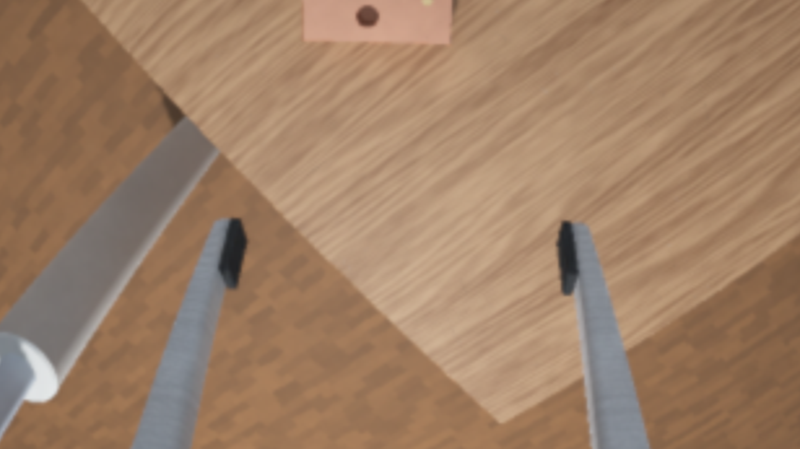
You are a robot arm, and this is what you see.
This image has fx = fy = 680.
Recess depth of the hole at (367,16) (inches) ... 0.8
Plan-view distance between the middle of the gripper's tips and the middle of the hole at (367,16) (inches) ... 1.4
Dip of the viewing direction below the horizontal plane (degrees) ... 61
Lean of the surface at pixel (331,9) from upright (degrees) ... 90
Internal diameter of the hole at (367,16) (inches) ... 0.6
